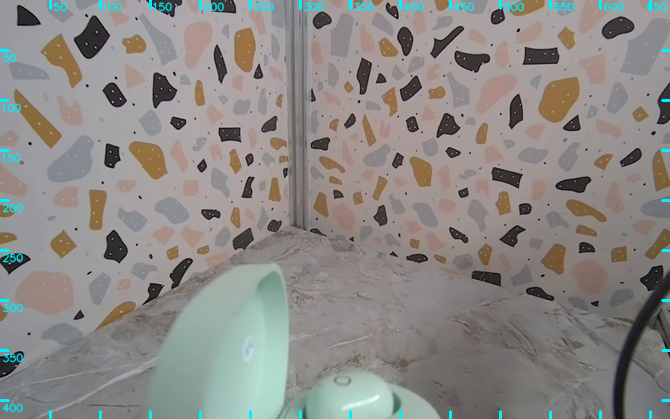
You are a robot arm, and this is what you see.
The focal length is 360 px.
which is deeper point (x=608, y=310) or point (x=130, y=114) That would be point (x=608, y=310).
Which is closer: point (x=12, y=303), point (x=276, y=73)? Point (x=12, y=303), by the look of it.
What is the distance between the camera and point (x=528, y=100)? The depth is 61.4 cm.
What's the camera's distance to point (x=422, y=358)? About 44.9 cm.
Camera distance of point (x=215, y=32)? 61.9 cm, roughly.
